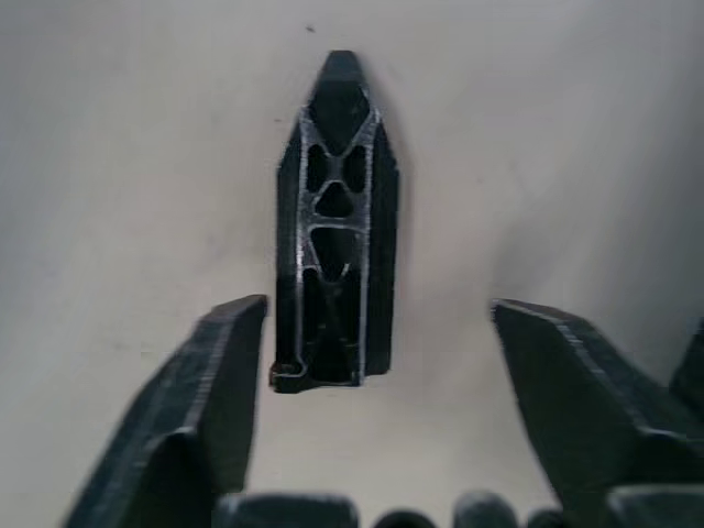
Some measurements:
Can you tell how far point (259,67) is from the camera? Roughly is fine. Answer: About 10 cm
Say how far point (572,281) is from point (360,134). Roughly is fine. Answer: About 6 cm
Which object, point (634,366) or point (395,133), has more distance to the camera? Answer: Point (395,133)
What distance separates point (572,281) from the camera? Roughly is fine. Answer: About 10 cm
